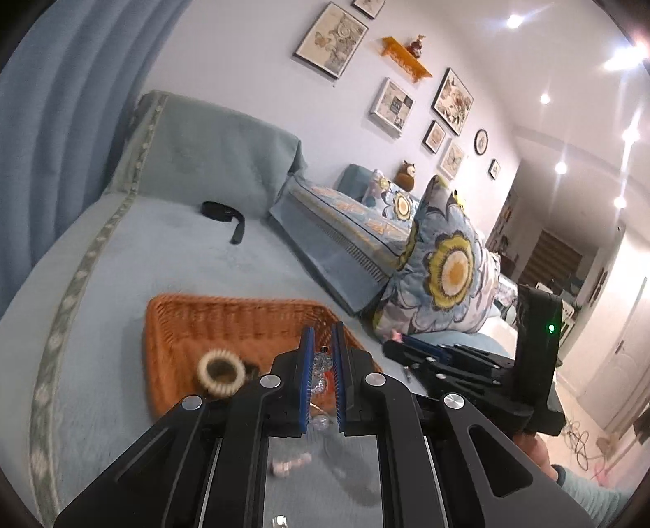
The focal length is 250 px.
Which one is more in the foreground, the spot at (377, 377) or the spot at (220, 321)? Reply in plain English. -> The spot at (377, 377).
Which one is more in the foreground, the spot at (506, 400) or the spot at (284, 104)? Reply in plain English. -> The spot at (506, 400).
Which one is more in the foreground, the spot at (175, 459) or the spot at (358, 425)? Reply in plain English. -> The spot at (175, 459).
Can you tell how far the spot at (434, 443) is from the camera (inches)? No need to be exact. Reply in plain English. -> Maybe 2 inches.
